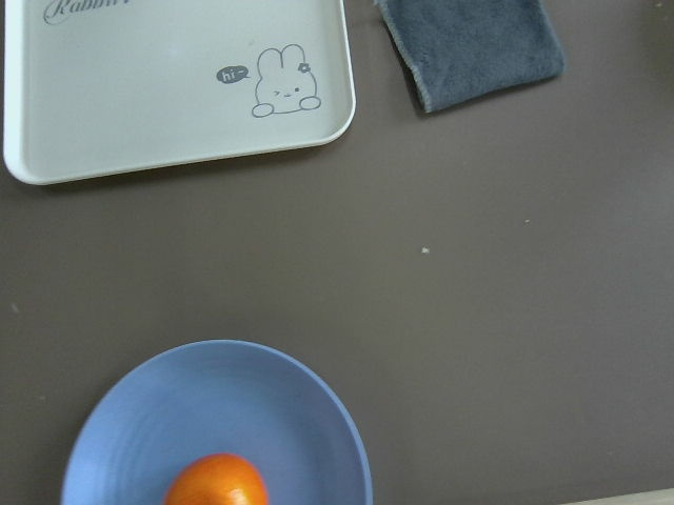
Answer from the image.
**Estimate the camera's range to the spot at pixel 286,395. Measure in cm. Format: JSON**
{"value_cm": 36.8}

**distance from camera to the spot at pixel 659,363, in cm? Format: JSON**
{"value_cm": 36.5}

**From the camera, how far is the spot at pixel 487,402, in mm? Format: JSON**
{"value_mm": 369}

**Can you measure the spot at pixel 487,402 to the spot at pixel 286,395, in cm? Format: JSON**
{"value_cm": 15.2}

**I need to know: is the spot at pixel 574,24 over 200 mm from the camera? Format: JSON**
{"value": true}

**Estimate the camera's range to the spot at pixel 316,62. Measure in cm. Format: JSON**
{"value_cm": 42.4}

